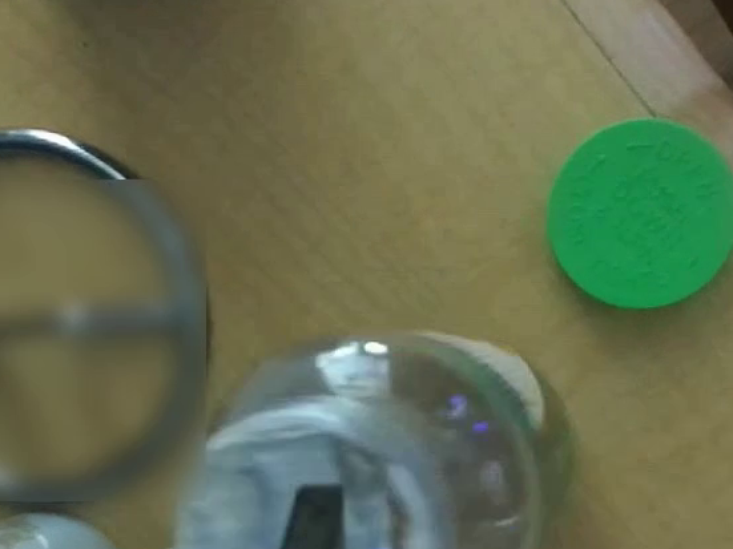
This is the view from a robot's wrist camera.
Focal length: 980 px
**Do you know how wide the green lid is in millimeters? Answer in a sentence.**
My estimate is 58 millimetres.

